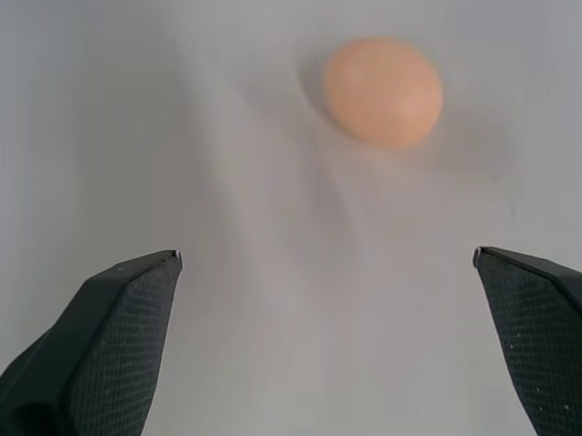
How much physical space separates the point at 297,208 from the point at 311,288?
3.6cm

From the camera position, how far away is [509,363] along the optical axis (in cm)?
8.7

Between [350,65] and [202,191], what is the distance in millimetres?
87

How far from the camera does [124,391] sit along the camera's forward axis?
0.070 meters

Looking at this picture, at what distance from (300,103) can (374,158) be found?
0.042m

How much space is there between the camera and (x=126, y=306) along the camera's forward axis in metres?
0.073

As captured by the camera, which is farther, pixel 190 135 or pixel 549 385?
pixel 190 135

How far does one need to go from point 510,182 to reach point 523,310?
0.415 feet

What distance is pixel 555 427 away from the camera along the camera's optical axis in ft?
0.227

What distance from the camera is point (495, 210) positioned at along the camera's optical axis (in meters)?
0.184

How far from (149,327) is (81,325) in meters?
0.019

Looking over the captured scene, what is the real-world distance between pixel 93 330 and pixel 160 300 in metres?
0.025

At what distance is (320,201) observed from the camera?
19.6cm

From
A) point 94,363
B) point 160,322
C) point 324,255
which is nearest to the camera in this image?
point 94,363

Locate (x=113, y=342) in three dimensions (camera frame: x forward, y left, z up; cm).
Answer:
(6.7, 2.7, -1.9)

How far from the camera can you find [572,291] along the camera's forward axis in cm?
6.8

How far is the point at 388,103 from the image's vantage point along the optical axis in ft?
0.606

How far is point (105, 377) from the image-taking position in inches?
2.54

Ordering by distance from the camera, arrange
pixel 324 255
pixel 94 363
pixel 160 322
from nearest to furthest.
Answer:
1. pixel 94 363
2. pixel 160 322
3. pixel 324 255

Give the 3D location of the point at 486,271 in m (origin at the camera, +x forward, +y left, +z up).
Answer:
(0.097, -0.045, -0.012)

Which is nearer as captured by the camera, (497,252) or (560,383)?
(560,383)

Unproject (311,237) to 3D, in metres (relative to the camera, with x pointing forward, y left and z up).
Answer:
(0.191, -0.009, -0.009)

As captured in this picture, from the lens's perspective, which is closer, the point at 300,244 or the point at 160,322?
the point at 160,322
